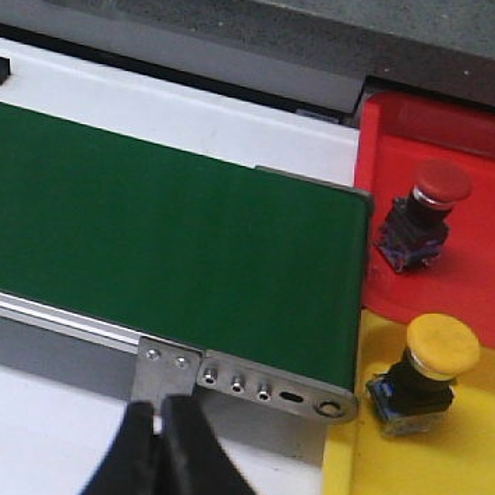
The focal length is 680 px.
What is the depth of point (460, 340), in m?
0.355
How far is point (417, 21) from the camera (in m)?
0.542
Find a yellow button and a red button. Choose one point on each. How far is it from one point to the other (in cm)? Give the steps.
Yellow button: pixel (445, 347), depth ≈ 35.2 cm
Red button: pixel (442, 180), depth ≈ 44.0 cm
Difference in the image plane ≈ 10.2 cm
Depth difference = 44.0 - 35.2 = 8.8 cm
Total distance = sqrt(difference in the image plane^2 + depth difference^2) = sqrt(10.2^2 + 8.8^2) = 13.5 cm
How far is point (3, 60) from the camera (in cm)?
59.6
